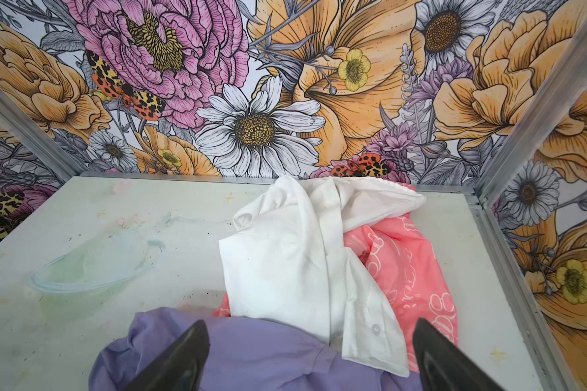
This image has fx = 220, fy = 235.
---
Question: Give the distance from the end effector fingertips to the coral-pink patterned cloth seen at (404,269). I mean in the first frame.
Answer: 0.297 metres

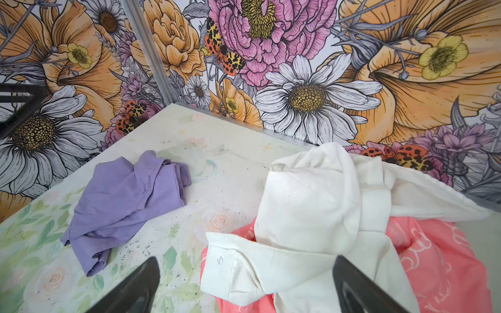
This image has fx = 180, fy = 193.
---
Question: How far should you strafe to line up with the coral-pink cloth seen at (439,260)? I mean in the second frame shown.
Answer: Right: 0.275 metres

